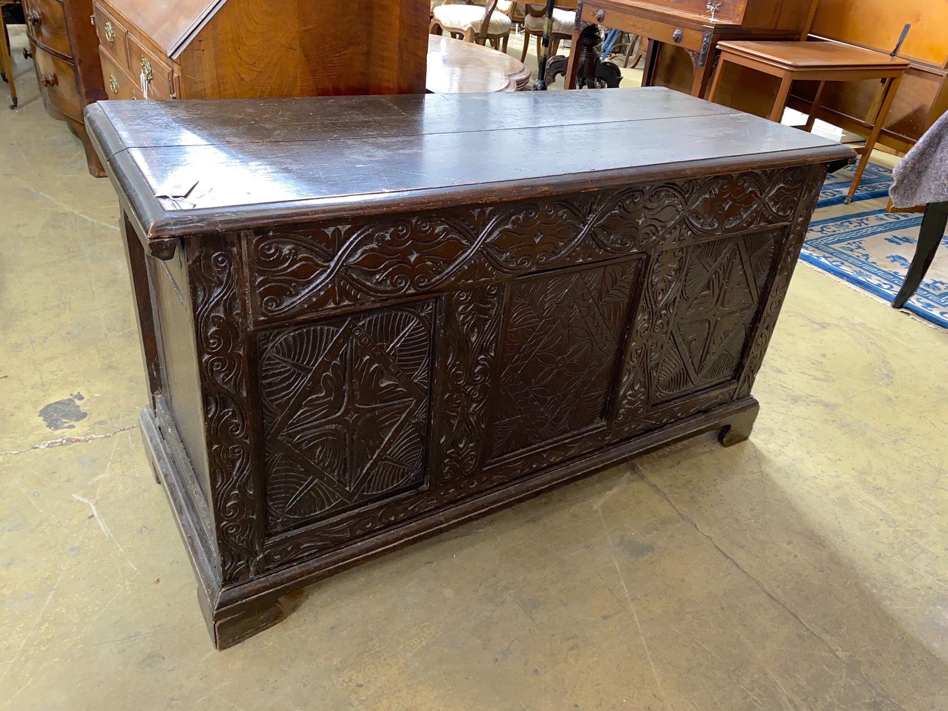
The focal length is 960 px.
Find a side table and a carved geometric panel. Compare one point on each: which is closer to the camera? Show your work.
Side table: at (818, 71), depth ≈ 321.6 cm
Carved geometric panel: at (344, 411), depth ≈ 152.2 cm
Comparison: 152.2 < 321.6
Closer: carved geometric panel
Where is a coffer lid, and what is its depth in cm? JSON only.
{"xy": [416, 150], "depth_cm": 152.3}
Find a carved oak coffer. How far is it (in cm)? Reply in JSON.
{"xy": [434, 304], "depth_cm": 150.4}
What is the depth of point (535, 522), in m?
1.87
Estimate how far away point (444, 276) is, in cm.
147.4
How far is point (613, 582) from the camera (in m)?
1.76
